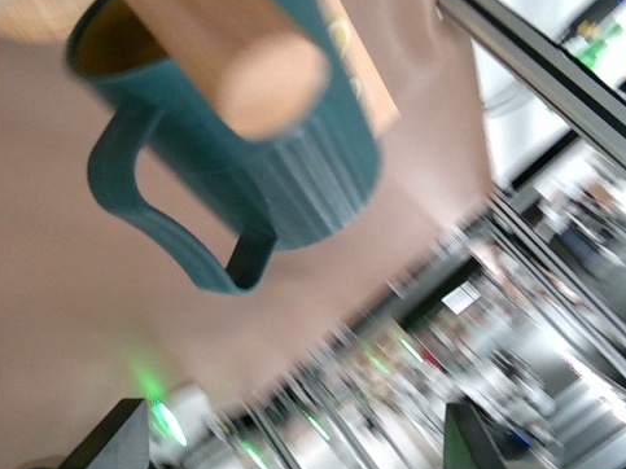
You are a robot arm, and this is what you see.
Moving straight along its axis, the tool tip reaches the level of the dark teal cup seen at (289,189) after 12mm.
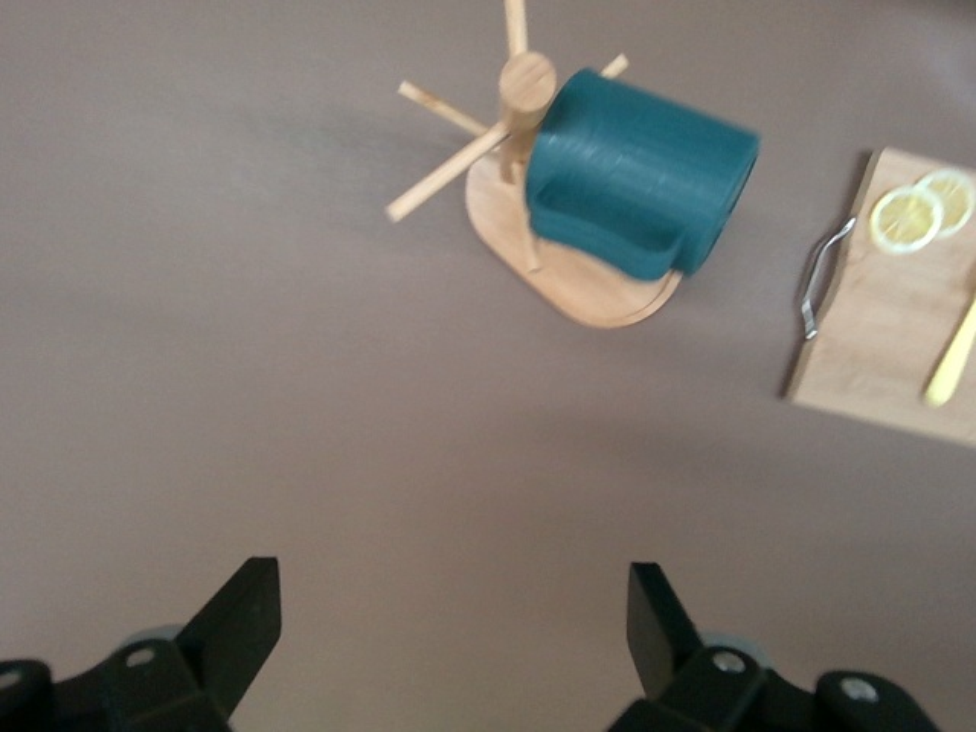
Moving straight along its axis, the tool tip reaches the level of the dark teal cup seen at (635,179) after 123mm.
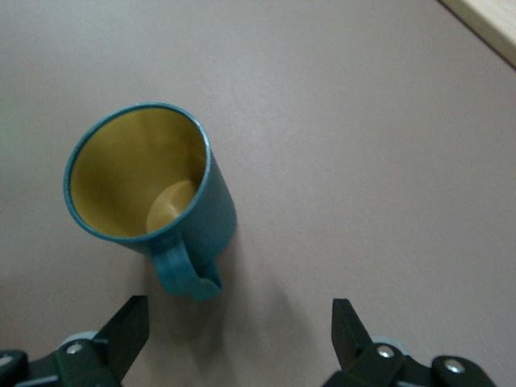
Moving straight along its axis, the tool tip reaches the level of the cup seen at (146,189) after 81mm.
